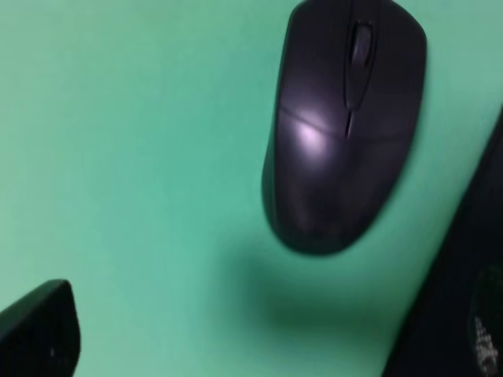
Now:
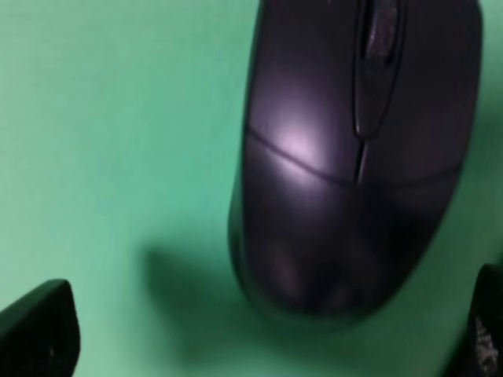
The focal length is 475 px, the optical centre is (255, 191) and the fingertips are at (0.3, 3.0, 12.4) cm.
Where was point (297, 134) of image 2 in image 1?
[310, 107]
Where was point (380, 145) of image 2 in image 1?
[362, 114]
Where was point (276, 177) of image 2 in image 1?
[297, 135]
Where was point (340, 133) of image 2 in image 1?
[336, 106]
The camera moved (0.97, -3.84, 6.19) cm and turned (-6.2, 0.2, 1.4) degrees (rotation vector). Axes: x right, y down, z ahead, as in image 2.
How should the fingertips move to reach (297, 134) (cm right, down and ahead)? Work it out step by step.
In image 1: (310, 107)
Lens distortion: small
Corrected for the turn = (310, 107) rotated by (6.2, -0.2, -1.4) degrees = (307, 51)
Parallax in y = 51 − 134 = -83 px
Pixels from centre = 51 − 191 = -140 px
Depth = (focal length × move down − pixels from centre × move ahead) / parallax = (475 × (-3.84) − (-140) × 6.19) / (-83) = (-1824 − (-866.6)) / (-83) = -957.4 / (-83) = 11.5 cm
Right of the camera = (x − centre x) × depth / focal length = (297 − 255) × 11.5 / 475 = 1.0 cm
Down from the camera = (y − centre y) × depth / focal length = (134 − 191) × 11.5 / 475 = -1.4 cm
From the fingertips = (right, down, depth) − fingertips = (1.0, -1.4, 11.5) − (0.3, 3.0, 12.4) = (0.7, -4.4, -0.9) cm
Between the fingers? no
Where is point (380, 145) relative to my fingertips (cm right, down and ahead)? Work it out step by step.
In image 1: (362, 114)
Lens distortion: small
Corrected for the turn = (362, 114) rotated by (6.2, -0.2, -1.4) degrees = (360, 58)
Parallax in y = 58 − 145 = -87 px
Pixels from centre = 58 − 191 = -133 px
Depth = (focal length × move down − pixels from centre × move ahead) / parallax = (475 × (-3.84) − (-133) × 6.19) / (-87) = (-1824 − (-823.27)) / (-87) = -1000.73 / (-87) = 11.5 cm
Right of the camera = (x − centre x) × depth / focal length = (380 − 255) × 11.5 / 475 = 3.0 cm
Down from the camera = (y − centre y) × depth / focal length = (145 − 191) × 11.5 / 475 = -1.1 cm
From the fingertips = (right, down, depth) − fingertips = (3.0, -1.1, 11.5) − (0.3, 3.0, 12.4) = (2.7, -4.1, -0.9) cm
Between the fingers? no
